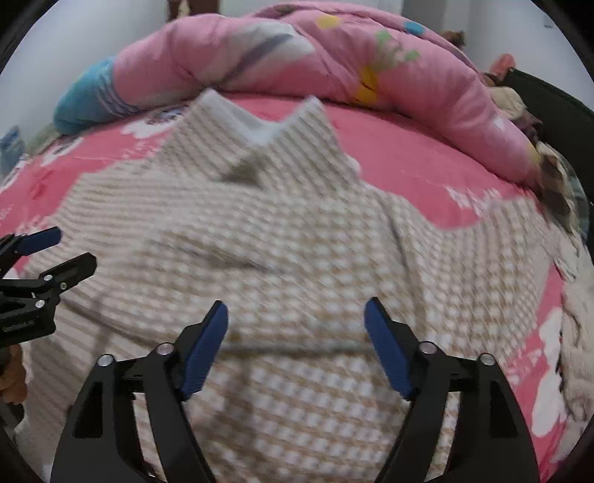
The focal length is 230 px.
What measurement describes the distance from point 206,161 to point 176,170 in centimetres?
4.1

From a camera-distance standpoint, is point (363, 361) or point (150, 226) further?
point (150, 226)

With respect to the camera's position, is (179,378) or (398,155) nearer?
(179,378)

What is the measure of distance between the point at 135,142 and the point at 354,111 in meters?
0.468

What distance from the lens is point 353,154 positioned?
30.9 centimetres

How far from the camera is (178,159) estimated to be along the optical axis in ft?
0.776

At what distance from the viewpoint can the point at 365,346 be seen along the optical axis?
0.134 meters

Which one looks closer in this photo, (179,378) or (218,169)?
(179,378)

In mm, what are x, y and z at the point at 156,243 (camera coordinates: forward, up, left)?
(159, 2, 110)

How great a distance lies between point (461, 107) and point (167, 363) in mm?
590

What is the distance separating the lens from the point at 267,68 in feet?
1.316

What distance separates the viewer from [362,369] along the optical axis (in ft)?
0.431

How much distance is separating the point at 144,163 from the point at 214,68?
0.355 m

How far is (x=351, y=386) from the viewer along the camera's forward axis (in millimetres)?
126

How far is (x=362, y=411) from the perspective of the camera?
11.4cm

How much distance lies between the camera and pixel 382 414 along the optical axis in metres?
0.110

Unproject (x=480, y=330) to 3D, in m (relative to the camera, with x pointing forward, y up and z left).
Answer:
(0.113, -0.060, -0.132)
